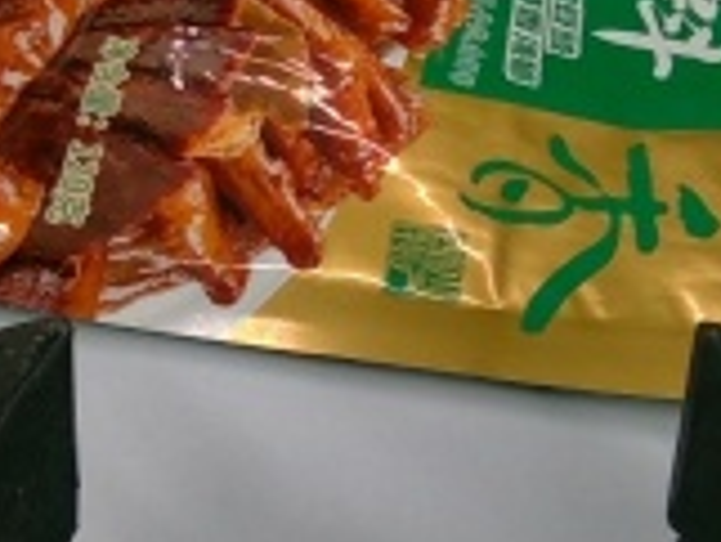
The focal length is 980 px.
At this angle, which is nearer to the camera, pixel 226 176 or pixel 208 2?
pixel 226 176

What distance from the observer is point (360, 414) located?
0.154m

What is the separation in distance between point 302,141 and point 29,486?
10.6cm

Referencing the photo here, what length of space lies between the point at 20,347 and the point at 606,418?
0.318 feet

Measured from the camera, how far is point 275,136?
0.177 meters

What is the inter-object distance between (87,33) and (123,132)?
2.9 cm

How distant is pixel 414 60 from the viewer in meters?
0.188

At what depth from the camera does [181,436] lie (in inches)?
5.95

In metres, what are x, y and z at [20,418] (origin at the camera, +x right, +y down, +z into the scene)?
(-0.029, 0.012, 0.079)

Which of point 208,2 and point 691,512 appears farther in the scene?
point 208,2

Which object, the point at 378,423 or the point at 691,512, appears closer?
the point at 691,512

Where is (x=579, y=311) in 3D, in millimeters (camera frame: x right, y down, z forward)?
(35, 7, 161)

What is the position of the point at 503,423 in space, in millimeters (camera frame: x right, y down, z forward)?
(22, 24, 153)

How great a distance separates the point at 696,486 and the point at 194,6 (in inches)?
5.52

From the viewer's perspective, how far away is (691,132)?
0.602 ft

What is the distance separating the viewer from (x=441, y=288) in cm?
16.3

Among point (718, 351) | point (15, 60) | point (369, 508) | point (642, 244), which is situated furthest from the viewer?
point (15, 60)

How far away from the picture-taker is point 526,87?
187 mm

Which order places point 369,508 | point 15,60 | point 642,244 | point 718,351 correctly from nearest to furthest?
point 718,351 < point 369,508 < point 642,244 < point 15,60

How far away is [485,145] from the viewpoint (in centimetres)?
17.9

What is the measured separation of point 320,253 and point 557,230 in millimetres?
41

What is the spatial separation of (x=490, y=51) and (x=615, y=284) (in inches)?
2.14

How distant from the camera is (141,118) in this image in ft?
0.591
